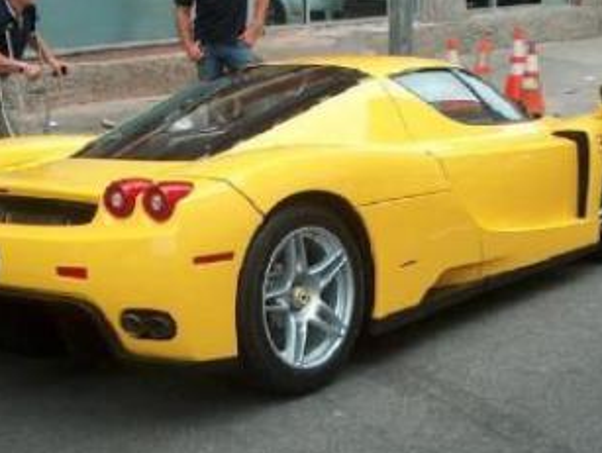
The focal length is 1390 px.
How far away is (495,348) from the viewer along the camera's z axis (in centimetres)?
584

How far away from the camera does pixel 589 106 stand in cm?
1405

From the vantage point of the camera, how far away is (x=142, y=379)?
5.58 meters

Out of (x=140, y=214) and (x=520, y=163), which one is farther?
(x=520, y=163)

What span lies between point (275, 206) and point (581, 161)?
7.64ft

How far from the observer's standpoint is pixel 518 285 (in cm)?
692

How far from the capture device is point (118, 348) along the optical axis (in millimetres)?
4820

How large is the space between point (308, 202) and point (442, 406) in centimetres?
89

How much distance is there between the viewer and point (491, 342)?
5931 millimetres

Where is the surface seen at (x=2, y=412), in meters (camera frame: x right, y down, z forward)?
(-1.10, 0.69, 5.24)

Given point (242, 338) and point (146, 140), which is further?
point (146, 140)

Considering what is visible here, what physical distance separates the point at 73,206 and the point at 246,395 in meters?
0.98

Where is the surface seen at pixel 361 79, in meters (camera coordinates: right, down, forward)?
(0.27, -0.65, 6.08)

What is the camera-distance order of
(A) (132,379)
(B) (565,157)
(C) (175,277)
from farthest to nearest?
(B) (565,157) > (A) (132,379) > (C) (175,277)

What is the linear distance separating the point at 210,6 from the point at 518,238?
14.3 ft

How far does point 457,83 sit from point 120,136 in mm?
1665

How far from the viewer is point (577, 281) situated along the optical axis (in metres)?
6.95

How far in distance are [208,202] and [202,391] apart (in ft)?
3.04

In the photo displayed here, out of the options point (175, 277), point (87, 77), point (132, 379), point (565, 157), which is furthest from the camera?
point (87, 77)

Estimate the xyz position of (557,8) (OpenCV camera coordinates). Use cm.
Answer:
(377, -320, 2022)

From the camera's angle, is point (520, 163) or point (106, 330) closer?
point (106, 330)

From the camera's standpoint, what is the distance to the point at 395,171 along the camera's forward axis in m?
5.58

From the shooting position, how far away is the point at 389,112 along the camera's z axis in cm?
594
